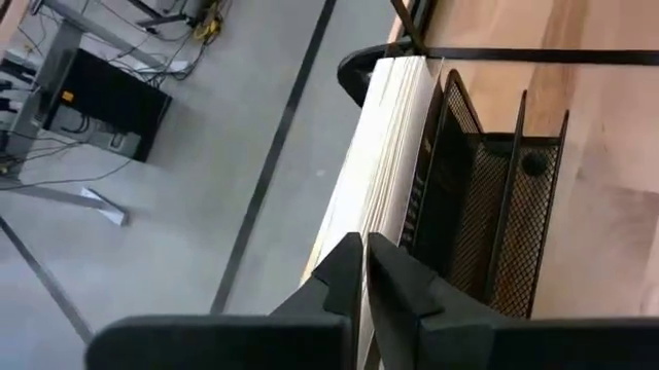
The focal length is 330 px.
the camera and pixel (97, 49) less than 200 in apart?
Yes.
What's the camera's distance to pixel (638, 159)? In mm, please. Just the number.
219
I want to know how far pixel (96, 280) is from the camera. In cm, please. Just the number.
219.3
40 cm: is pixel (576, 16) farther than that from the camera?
No.
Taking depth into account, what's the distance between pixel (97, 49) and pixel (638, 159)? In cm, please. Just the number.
278.3
